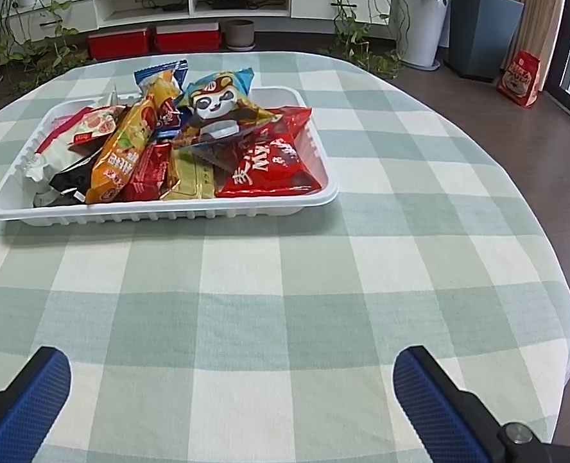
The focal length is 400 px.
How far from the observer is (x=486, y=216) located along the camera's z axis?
0.331m

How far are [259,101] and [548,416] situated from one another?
396mm

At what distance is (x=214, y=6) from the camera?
1.826 meters

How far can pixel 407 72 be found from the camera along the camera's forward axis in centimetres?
192.3

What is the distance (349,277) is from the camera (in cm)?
26.7

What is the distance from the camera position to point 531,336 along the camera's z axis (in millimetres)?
239

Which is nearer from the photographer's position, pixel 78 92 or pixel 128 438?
pixel 128 438

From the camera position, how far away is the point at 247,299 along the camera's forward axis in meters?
0.247

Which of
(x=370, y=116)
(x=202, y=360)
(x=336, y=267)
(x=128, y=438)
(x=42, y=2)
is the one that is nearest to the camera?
(x=128, y=438)

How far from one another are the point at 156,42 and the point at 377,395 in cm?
216.0

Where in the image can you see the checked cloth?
(205, 304)

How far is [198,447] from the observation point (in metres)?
0.175

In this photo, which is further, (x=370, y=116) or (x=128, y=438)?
(x=370, y=116)

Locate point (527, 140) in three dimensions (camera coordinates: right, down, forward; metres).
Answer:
(1.154, -0.422, 1.561)

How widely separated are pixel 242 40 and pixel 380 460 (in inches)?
83.20

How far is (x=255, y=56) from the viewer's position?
21.90 inches

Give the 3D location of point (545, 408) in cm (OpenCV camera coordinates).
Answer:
(17.7, 11.3, 20.0)

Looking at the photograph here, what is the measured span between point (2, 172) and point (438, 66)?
226.9 centimetres
